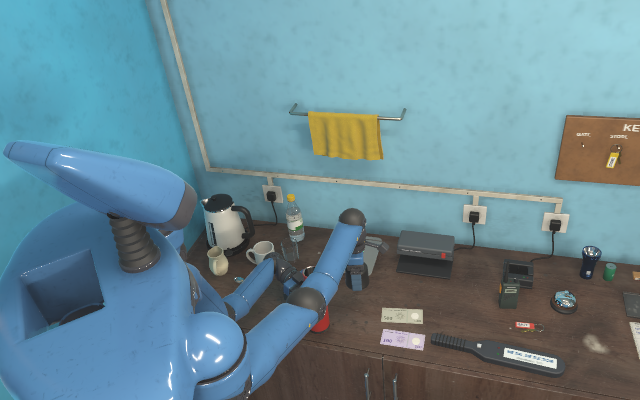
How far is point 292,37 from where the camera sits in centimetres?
180.9

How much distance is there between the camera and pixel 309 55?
6.004ft

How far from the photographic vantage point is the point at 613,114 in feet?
5.392

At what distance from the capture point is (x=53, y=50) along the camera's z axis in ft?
5.018

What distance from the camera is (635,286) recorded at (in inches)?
72.56

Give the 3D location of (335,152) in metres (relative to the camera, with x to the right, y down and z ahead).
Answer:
(0.056, -0.172, 1.935)

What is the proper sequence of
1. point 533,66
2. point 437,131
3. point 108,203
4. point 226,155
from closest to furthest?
1. point 108,203
2. point 533,66
3. point 437,131
4. point 226,155

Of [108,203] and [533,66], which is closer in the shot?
[108,203]

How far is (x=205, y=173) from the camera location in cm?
230.5

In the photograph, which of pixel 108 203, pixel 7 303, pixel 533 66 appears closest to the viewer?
pixel 108 203

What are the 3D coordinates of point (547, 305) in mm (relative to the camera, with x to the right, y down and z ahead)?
(772, 358, 1815)

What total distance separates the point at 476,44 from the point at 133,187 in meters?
1.200

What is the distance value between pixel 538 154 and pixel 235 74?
110.1 cm

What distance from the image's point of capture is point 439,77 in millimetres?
1739

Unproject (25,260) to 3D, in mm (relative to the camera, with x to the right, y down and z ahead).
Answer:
(-590, 121, 1071)

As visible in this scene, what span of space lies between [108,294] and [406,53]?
1.194 metres

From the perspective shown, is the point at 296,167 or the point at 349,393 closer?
the point at 349,393

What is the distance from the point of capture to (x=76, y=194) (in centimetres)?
88.2

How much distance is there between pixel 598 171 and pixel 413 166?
1.998 ft

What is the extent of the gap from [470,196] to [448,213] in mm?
117

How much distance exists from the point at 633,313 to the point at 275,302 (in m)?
1.205

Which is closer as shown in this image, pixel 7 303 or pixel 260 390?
pixel 7 303

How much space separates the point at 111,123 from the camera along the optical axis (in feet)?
5.875
